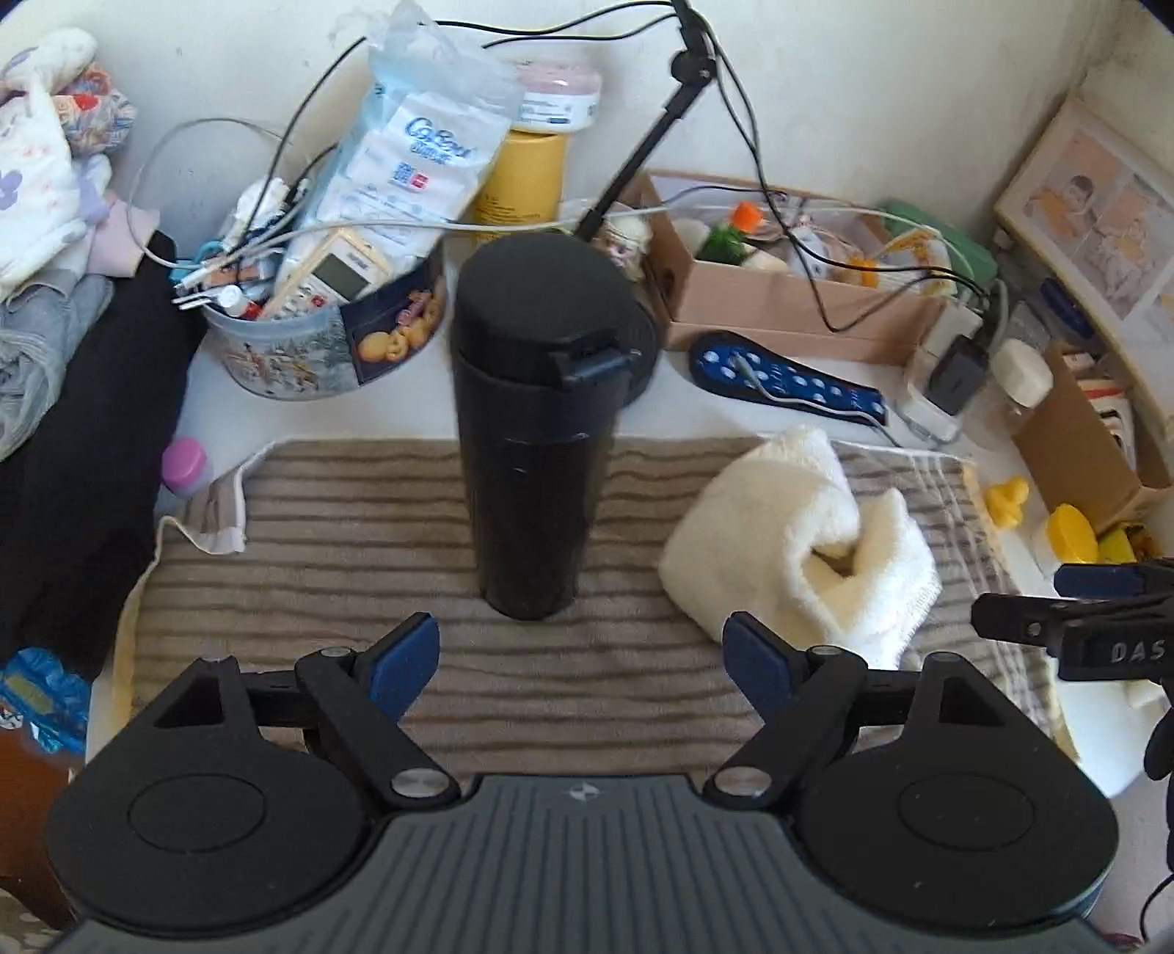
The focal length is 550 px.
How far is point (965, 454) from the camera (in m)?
0.446
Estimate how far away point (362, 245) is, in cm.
32.5
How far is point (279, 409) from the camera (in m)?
0.387
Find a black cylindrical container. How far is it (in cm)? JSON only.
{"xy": [544, 319], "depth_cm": 15.2}
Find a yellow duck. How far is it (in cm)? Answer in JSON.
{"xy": [1004, 498], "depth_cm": 39.4}
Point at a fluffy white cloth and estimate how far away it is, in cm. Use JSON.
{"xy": [760, 541], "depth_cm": 28.6}
